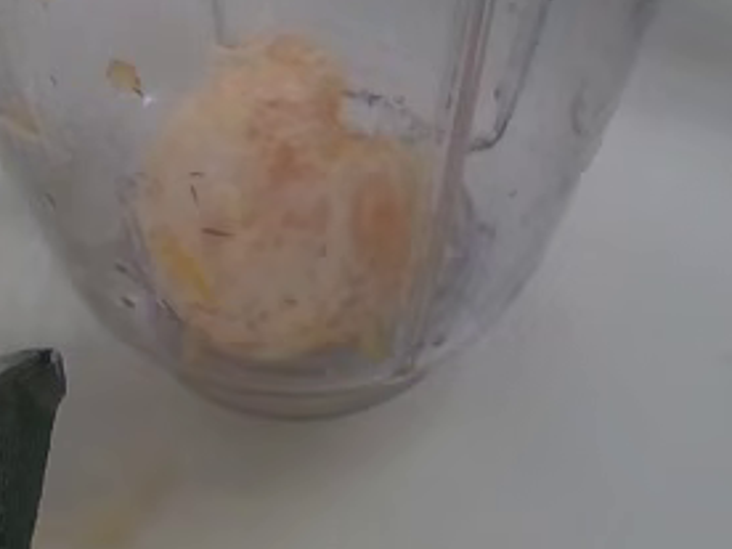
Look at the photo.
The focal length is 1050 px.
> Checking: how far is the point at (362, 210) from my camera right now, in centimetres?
15.3 cm
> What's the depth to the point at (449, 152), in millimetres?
149 mm
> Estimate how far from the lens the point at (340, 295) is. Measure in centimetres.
16.4 cm
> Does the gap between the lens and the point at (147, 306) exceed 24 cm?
no
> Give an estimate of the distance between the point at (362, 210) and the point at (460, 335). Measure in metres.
0.060 m
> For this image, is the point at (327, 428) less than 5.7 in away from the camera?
no
